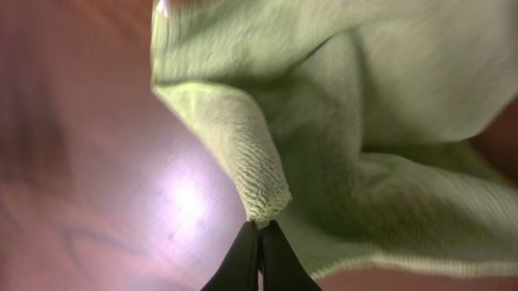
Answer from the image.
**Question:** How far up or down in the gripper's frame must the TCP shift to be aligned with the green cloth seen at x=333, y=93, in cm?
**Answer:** Up: 2.4 cm

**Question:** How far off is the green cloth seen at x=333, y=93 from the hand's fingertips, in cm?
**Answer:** About 14.0 cm

